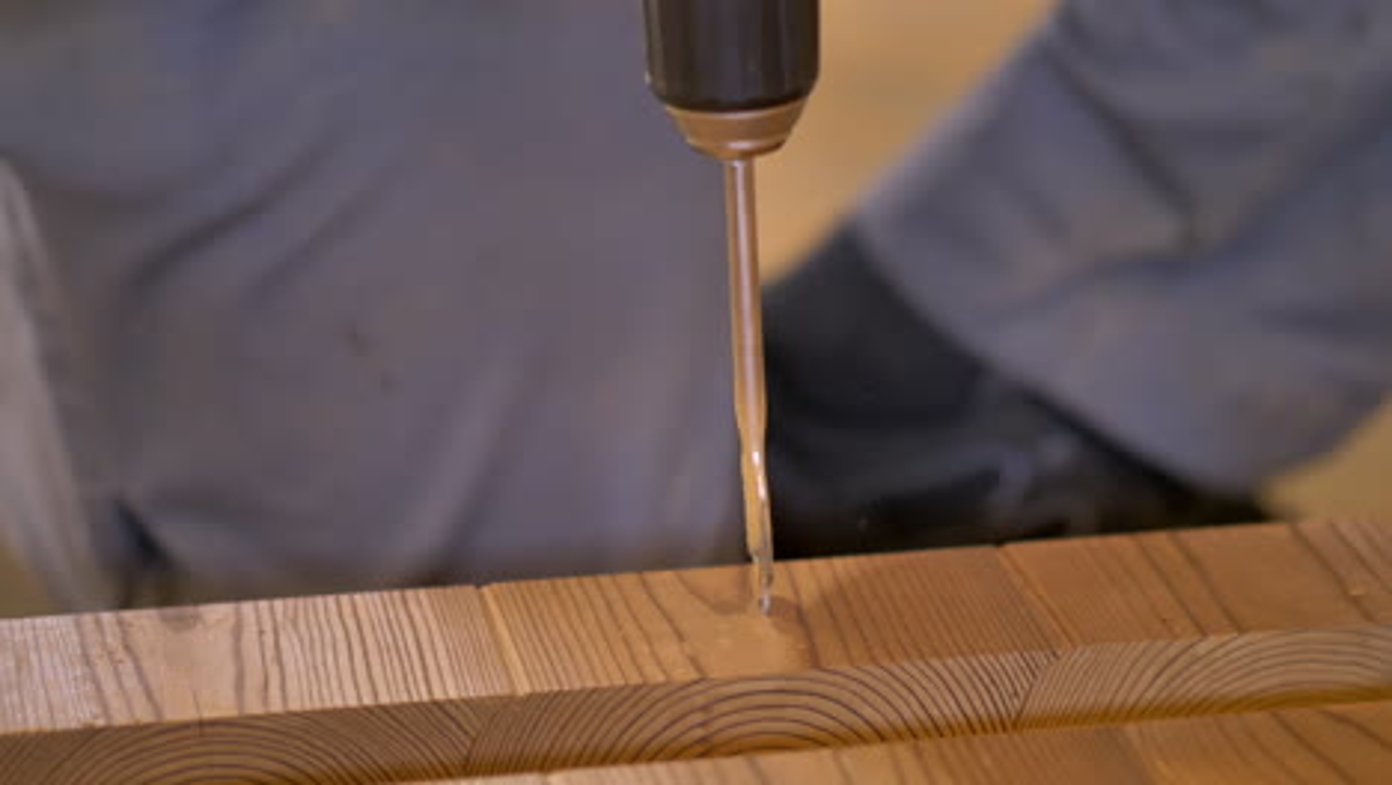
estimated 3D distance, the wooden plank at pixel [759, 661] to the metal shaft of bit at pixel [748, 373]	7 cm
